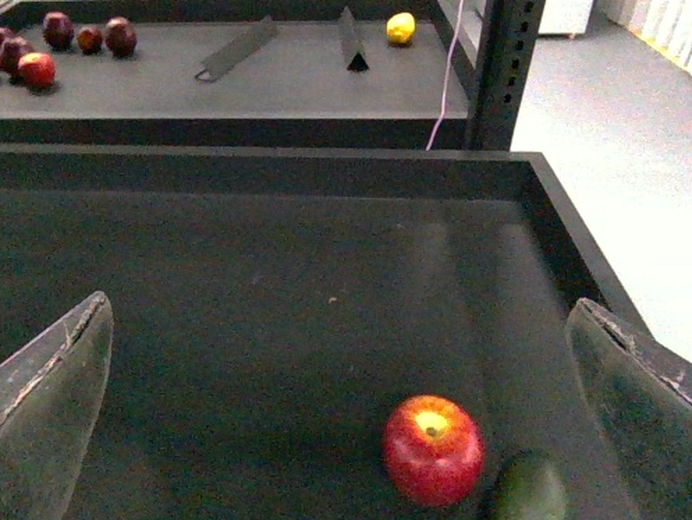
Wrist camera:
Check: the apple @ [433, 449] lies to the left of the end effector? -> no
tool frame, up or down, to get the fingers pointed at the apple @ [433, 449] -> down
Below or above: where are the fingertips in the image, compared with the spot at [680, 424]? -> above
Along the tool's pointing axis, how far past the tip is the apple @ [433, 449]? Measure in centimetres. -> 19.7 centimetres
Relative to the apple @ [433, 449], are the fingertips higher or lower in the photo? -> higher
